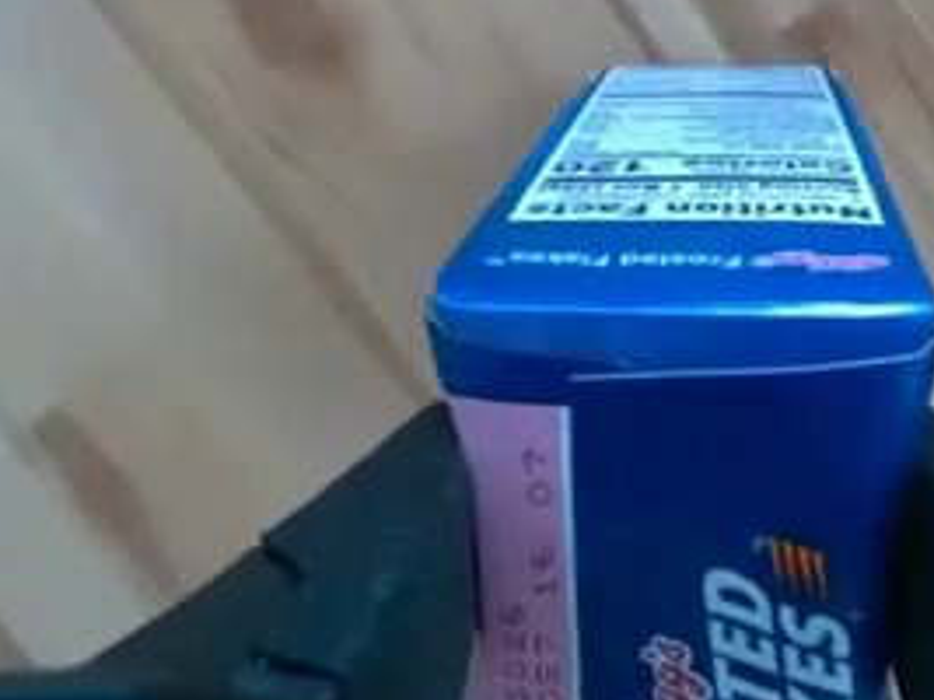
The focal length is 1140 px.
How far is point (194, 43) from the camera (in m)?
0.22
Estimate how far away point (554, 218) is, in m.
0.10
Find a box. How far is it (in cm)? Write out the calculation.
Position in the image: (683, 320)
Endpoints: (473, 474), (907, 474)
Size in the image = 907 - 473 = 434 px
Physical size ≈ 3.3 cm
Depth = focal length * physical size / size in the image = 1140 * 3.3 / 434 = 8.7 cm
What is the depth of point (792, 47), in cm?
20.2
